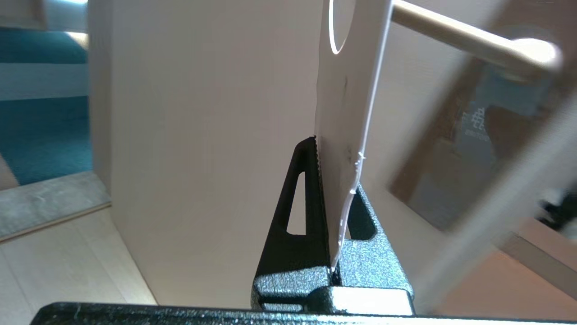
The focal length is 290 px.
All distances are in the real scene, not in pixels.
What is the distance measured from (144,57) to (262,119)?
0.402 m

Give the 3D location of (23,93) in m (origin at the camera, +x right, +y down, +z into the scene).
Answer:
(-1.497, -0.409, 1.620)

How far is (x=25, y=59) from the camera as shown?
1917mm

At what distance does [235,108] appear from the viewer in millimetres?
441

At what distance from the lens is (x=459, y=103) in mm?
233

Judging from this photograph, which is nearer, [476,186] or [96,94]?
[476,186]

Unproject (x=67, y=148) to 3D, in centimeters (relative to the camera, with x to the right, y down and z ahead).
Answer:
(-105.5, -8.1, 137.0)

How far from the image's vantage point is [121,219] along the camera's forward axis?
3.384ft

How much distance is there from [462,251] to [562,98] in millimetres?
144

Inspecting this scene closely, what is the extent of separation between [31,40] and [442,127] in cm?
296.5

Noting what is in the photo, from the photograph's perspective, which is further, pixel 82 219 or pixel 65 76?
pixel 65 76

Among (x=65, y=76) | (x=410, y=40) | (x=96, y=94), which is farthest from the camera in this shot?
(x=65, y=76)

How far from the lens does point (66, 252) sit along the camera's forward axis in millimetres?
982

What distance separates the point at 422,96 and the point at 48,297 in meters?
1.135

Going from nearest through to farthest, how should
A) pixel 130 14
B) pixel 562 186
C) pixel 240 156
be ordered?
pixel 562 186 → pixel 240 156 → pixel 130 14

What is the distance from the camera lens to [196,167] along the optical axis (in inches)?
22.11

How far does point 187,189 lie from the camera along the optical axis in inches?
24.00

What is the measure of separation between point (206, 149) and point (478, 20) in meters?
0.433

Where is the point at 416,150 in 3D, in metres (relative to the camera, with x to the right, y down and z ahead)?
(0.117, -0.014, 0.267)

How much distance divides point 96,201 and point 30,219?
201mm

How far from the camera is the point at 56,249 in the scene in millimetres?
977

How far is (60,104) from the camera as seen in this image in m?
1.619

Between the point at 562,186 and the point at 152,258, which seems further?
the point at 152,258
